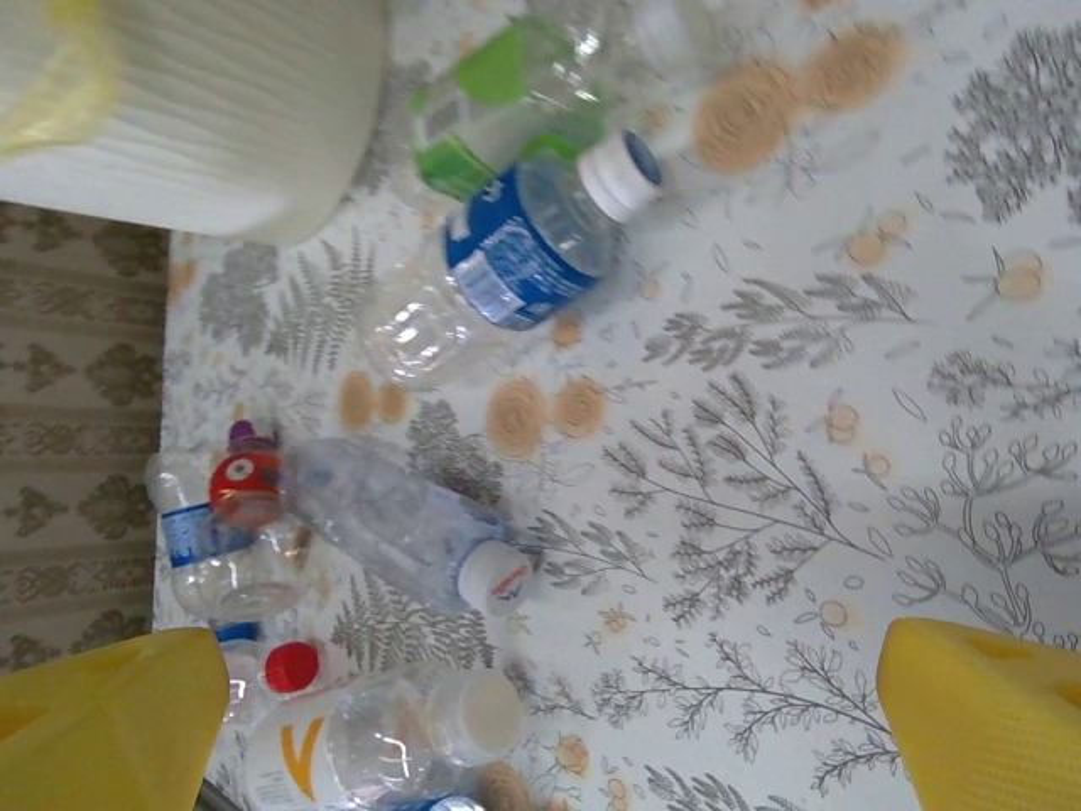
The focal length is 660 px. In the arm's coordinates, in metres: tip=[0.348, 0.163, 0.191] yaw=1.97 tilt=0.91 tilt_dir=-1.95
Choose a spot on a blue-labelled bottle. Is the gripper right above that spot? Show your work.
Blue-labelled bottle: pixel (524, 245)
Where the gripper would land: (895, 561)
Gap right in the picture ~ -0.107 m
Gap up in the picture ~ 0.122 m
Picture right, in the arm's axes = (cos(yaw), sin(yaw)) = (cos(1.97), sin(1.97)) = (-0.389, 0.921)
Picture up, in the arm's axes = (-sin(yaw), cos(yaw)) = (-0.921, -0.389)
Move = gap right * picture right + gap up * picture up = -0.107 * (-0.389, 0.921) + 0.122 * (-0.921, -0.389) = (-0.071, -0.146) m
Goal = tip + move = (0.348, 0.163) + (-0.071, -0.146) = (0.277, 0.017) m
Length of the move = sqrt((-0.071)**2 + (-0.146)**2) = 0.162 m
Lined up (within 0.02 m)? 0.162 >= 0.02, so no
